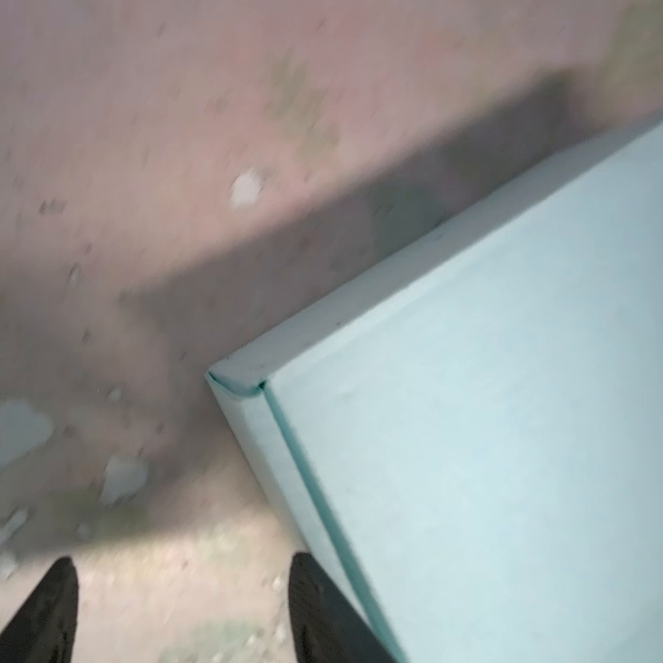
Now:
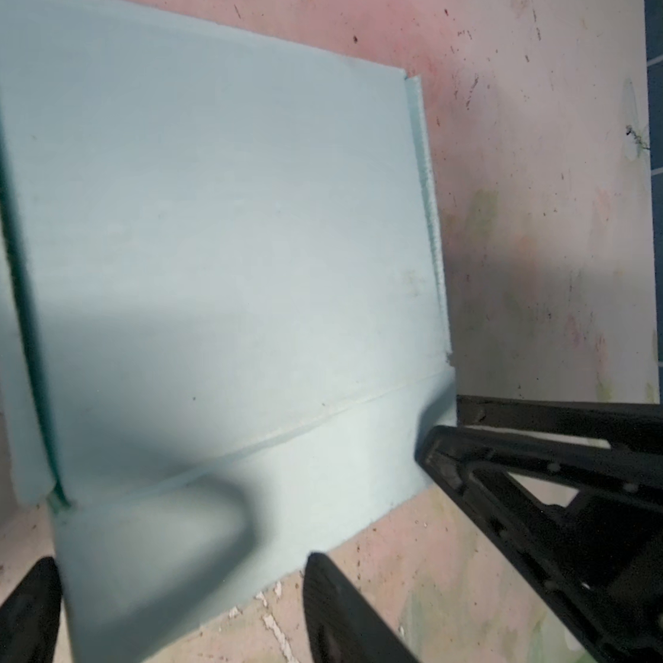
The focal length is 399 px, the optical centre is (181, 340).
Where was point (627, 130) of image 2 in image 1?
out of view
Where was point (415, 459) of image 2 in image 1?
moved
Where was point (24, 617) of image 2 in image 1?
on the gripper
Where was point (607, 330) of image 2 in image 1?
out of view
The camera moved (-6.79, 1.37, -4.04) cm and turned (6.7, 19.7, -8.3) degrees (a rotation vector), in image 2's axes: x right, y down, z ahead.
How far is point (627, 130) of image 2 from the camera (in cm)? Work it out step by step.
In image 1: out of view, so can't triangulate
Estimated depth ~ 40.2 cm
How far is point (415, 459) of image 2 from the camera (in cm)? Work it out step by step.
In image 1: it moved, so can't triangulate
Estimated depth ~ 14.1 cm
